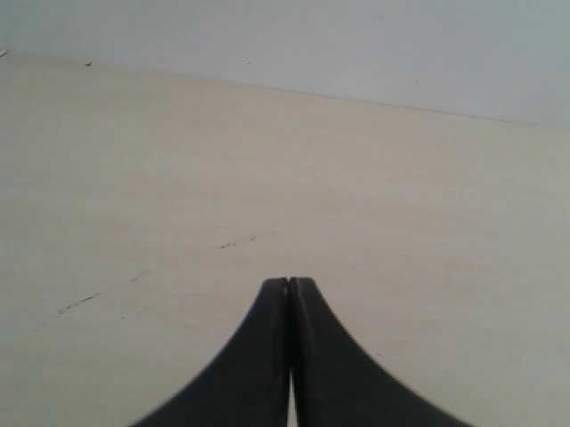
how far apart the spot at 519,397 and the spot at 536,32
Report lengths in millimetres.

Best guess: 516 mm.

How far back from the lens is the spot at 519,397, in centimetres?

The spot at 519,397 sits about 30.1 cm away.

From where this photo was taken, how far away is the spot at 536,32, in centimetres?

Around 61.5 cm.

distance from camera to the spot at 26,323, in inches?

It's about 11.6 in away.

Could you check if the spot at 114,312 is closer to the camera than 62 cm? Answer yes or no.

yes

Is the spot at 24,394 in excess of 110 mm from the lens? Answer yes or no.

yes

